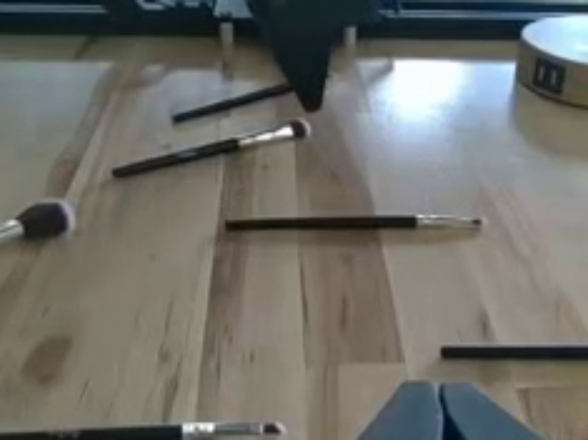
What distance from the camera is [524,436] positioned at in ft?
0.272

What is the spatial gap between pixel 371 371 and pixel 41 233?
0.198 meters

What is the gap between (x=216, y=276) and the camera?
1.336 feet

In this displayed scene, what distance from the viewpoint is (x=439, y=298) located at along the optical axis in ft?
1.273

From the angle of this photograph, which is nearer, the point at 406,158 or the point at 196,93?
the point at 406,158

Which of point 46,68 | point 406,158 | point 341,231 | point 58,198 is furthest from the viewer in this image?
point 46,68

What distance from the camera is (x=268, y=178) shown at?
1.637ft

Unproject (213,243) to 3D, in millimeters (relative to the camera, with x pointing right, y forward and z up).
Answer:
(-41, 433, -13)

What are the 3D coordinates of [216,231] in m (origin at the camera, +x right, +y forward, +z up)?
(-0.041, 0.446, -0.007)

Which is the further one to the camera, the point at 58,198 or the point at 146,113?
the point at 146,113

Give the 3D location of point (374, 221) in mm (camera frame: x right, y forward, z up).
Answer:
(45, 449, -1)

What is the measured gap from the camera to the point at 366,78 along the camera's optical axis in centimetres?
65.0

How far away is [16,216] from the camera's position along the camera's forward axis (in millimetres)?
460

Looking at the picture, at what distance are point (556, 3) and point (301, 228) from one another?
47.3cm

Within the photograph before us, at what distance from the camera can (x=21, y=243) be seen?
0.434m

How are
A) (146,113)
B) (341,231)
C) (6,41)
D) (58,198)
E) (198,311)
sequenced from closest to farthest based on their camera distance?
(198,311)
(341,231)
(58,198)
(146,113)
(6,41)

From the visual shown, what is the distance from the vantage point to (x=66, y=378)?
0.341 m

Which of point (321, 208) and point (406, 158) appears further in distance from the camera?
point (406, 158)

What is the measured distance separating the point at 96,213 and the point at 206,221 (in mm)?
62

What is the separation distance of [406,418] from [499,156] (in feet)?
1.507

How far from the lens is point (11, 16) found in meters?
0.734

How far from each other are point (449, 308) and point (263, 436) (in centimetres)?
11.9

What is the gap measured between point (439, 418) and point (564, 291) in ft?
1.072
